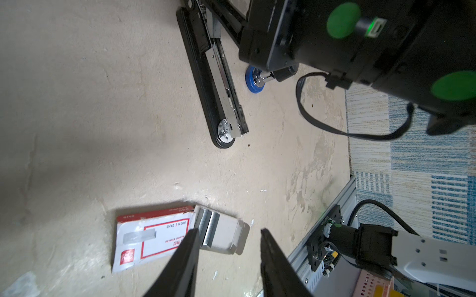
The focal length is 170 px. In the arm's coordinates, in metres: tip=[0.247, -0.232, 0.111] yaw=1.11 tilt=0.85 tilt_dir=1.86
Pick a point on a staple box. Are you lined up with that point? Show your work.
Staple box: pixel (154, 236)
Going straight down, the gripper lands at: (164, 203)
Error right in the picture ~ -0.012 m
Error up in the picture ~ -0.024 m
Picture right, in the arm's axes = (cos(yaw), sin(yaw)) = (cos(1.11), sin(1.11)) = (0.445, 0.896)
Picture up, in the arm's axes = (-sin(yaw), cos(yaw)) = (-0.896, 0.445)
Move = error right * picture right + error up * picture up = -0.012 * (0.445, 0.896) + (-0.024) * (-0.896, 0.445) = (0.016, -0.021) m
New position = tip + move = (0.247, -0.232) + (0.016, -0.021) = (0.263, -0.253) m
Distance to move = sqrt(0.016**2 + (-0.021)**2) = 0.026 m
Lined up (within 0.02 m)? 0.026 >= 0.02, so no
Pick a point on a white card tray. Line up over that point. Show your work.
White card tray: pixel (226, 236)
Going straight down, the gripper lands at: (164, 203)
Error right in the picture ~ 0.082 m
Error up in the picture ~ -0.054 m
Picture right, in the arm's axes = (cos(yaw), sin(yaw)) = (cos(1.11), sin(1.11)) = (0.445, 0.896)
Picture up, in the arm's axes = (-sin(yaw), cos(yaw)) = (-0.896, 0.445)
Move = error right * picture right + error up * picture up = 0.082 * (0.445, 0.896) + (-0.054) * (-0.896, 0.445) = (0.085, 0.049) m
New position = tip + move = (0.247, -0.232) + (0.085, 0.049) = (0.332, -0.183) m
Distance to move = sqrt(0.085**2 + 0.049**2) = 0.098 m
Already lined up (within 0.02 m)? 0.098 >= 0.02, so no
